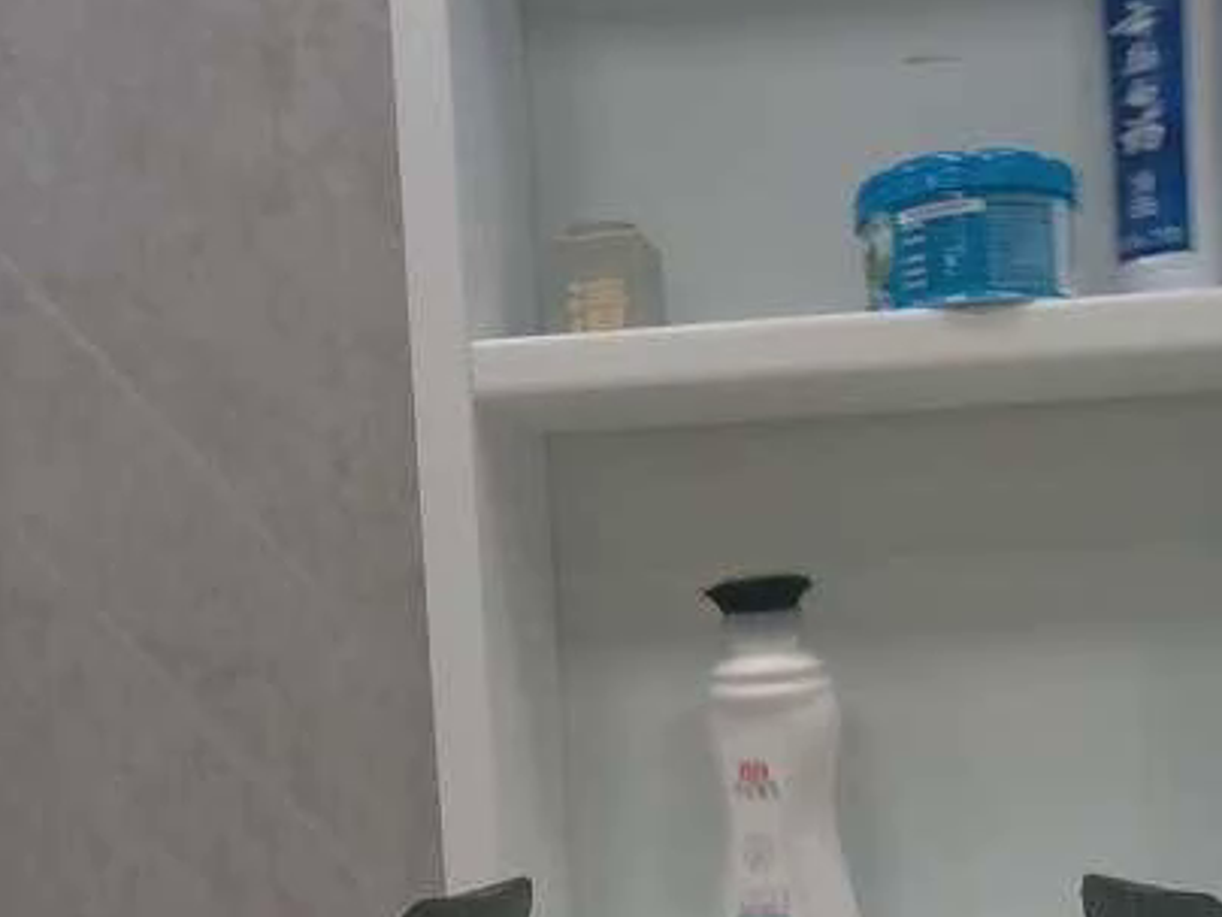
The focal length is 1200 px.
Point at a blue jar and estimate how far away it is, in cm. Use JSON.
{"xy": [972, 225], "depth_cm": 34.0}
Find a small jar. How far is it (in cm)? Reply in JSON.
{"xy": [600, 276], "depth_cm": 38.3}
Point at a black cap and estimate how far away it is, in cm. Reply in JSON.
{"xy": [760, 594], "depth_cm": 37.5}
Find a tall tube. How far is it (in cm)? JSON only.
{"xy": [1144, 68], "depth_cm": 39.3}
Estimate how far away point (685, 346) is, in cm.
35.1
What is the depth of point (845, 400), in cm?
40.5
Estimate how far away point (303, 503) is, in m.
0.470
